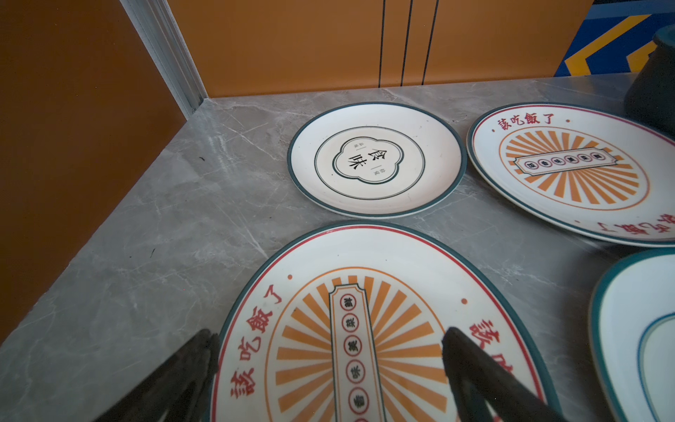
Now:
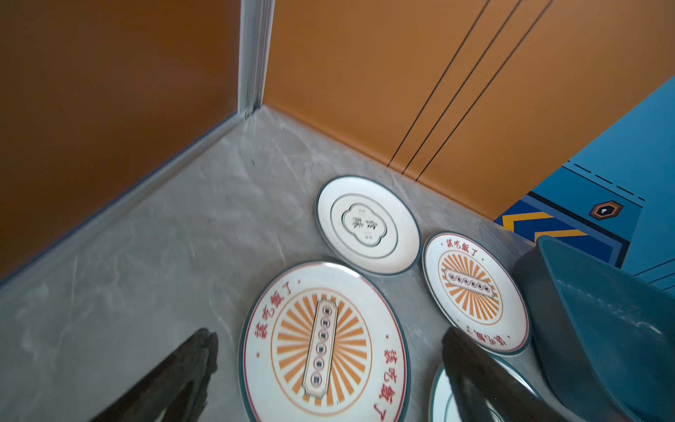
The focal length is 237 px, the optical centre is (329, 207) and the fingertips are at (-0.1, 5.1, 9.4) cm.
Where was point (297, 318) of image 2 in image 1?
[303, 334]
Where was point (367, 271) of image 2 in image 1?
[394, 215]
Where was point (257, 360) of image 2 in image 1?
out of view
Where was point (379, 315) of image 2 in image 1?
[438, 273]
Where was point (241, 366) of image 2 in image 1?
out of view
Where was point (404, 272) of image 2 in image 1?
[451, 190]
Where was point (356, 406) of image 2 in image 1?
out of view
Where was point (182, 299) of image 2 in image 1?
[123, 378]
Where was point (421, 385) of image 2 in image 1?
[567, 361]
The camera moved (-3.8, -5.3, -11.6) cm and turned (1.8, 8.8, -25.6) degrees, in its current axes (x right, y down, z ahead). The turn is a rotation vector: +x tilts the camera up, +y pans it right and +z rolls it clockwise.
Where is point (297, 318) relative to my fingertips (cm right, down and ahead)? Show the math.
In image 1: (303, 334)
Lens distortion: small
With the camera's turn undone = (303, 334) rotated by (-1.8, -8.8, 25.6) degrees = (207, 316)
Disparity in x = 207 - 297 = -90 px
Pixels from centre = 207 - 329 = -122 px
Depth = (focal length * move right - pixels from centre * move ahead) / disparity = (237 * (-3.8) - (-122) * (-11.6)) / (-90) = (-900.6 - 1415.2) / (-90) = -2315.8 / (-90) = 25.7 cm
Right of the camera ≈ -3.4 cm
Down from the camera ≈ 11.4 cm
Offset = (right, down, depth) - fingertips = (-3.4, 11.4, 25.7) - (-0.1, 5.1, 9.4) = (-3.3, 6.3, 16.3) cm
Would the fingertips close on that exact spot? no
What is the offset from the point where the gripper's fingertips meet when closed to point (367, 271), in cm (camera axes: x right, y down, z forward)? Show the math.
In image 1: (394, 215)
Lens distortion: small, but non-square pixels can throw off triangulation
Estimated depth ≈ 32.3 cm
Right of the camera ≈ 5.3 cm
Down from the camera ≈ 8.2 cm
Offset = (right, down, depth) - fingertips = (5.3, 8.2, 32.3) - (-0.1, 5.1, 9.4) = (5.4, 3.1, 22.9) cm
Would the fingertips close on that exact spot? no
